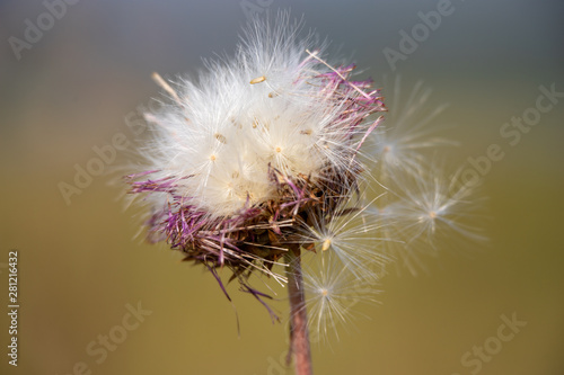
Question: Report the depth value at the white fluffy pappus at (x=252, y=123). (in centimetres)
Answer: 12.2 centimeters

